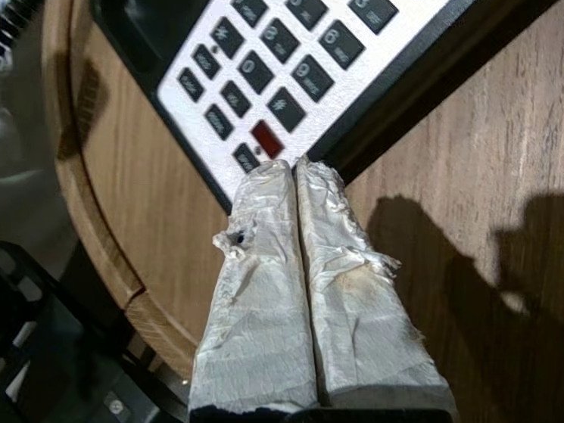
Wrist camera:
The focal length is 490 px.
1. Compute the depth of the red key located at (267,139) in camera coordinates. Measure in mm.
189 mm
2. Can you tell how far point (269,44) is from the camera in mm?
183 mm
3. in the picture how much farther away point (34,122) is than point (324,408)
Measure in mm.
412 mm
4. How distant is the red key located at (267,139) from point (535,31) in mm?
103 mm
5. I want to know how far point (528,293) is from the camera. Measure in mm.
185 mm
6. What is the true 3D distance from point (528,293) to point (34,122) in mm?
468 mm
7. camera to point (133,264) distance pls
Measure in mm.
261 mm
